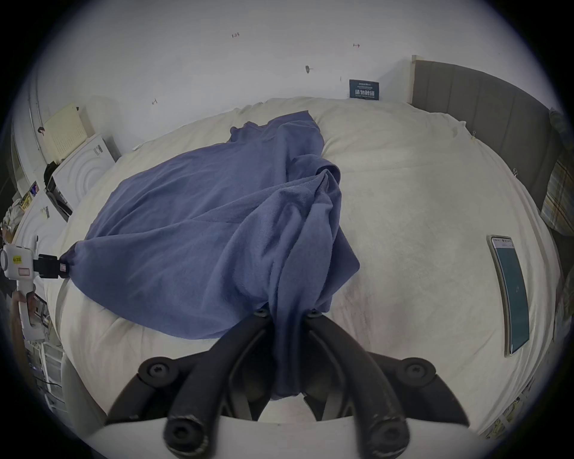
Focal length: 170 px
[INFO] the spot at pixel (224, 273) depth estimate: 5 inches
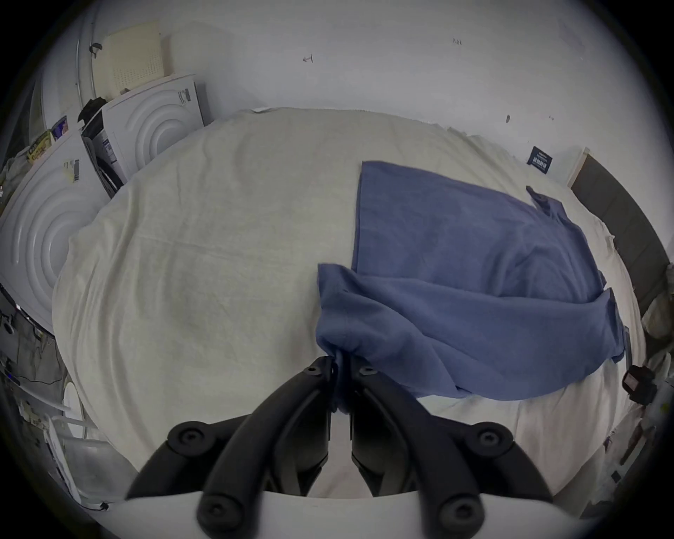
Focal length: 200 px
[INFO] the spot at pixel (448, 160) depth estimate: 15 inches
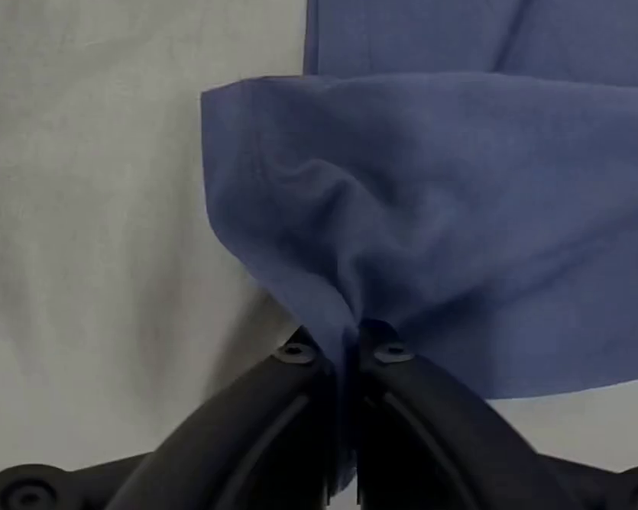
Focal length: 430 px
[INFO] the spot at pixel (381, 150) depth estimate: 5 inches
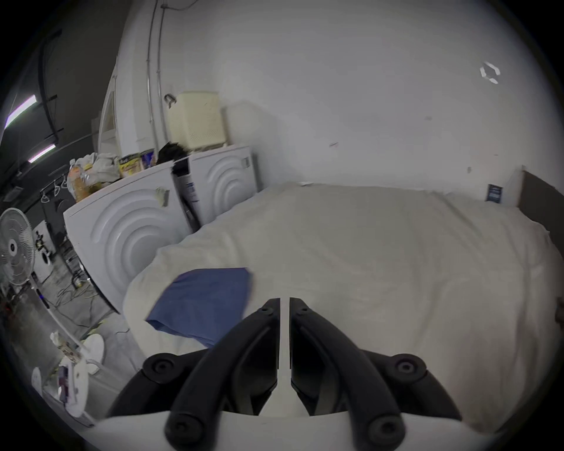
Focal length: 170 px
[INFO] the spot at pixel (403, 279) depth estimate: 12 inches
